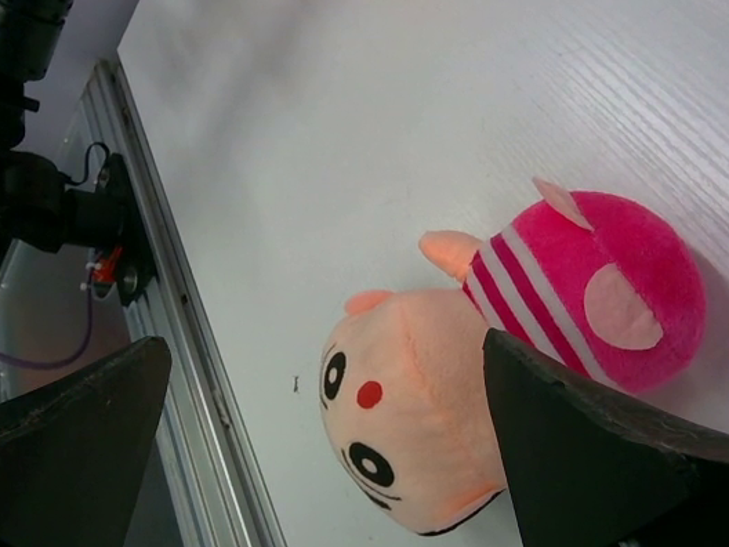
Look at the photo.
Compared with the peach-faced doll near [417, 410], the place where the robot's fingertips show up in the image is higher.
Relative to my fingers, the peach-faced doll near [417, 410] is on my right.
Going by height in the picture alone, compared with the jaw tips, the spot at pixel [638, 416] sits lower.
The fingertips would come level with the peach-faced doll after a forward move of 14 millimeters.
